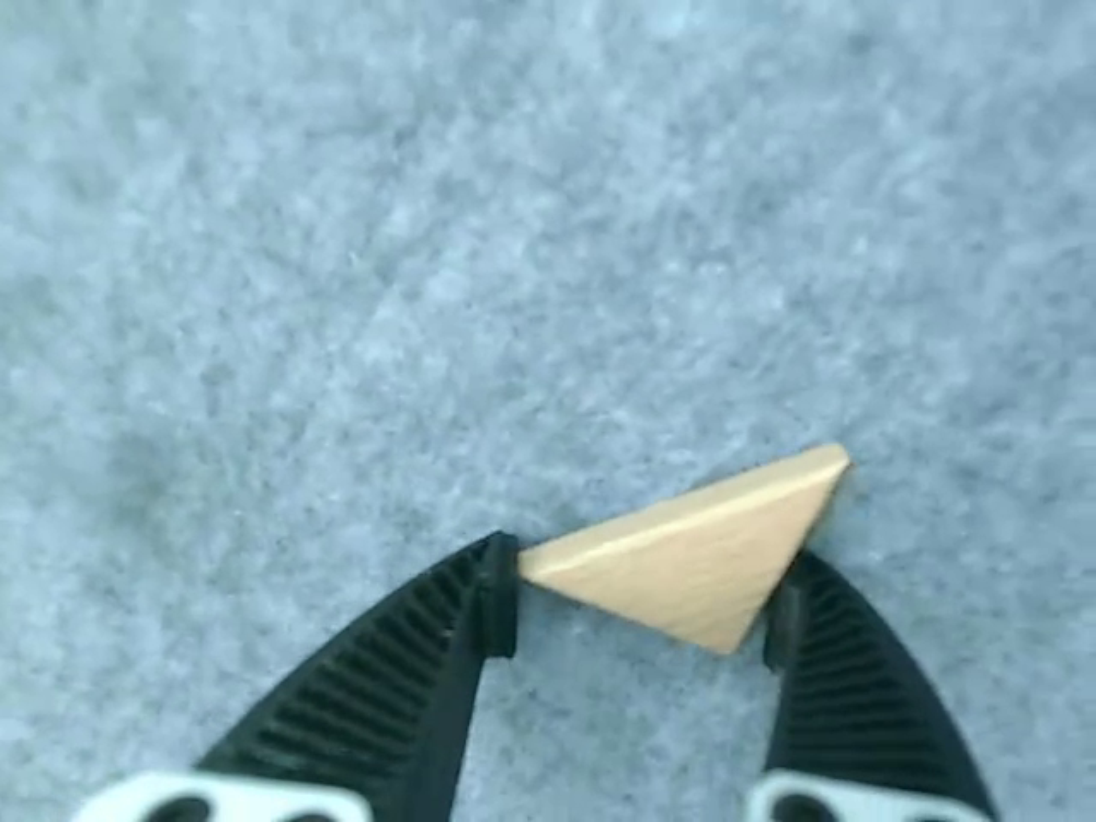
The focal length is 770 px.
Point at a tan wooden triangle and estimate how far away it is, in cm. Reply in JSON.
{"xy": [687, 565], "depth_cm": 10.7}
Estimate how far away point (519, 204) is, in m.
0.101
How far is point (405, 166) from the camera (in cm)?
10.1
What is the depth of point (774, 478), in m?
0.106
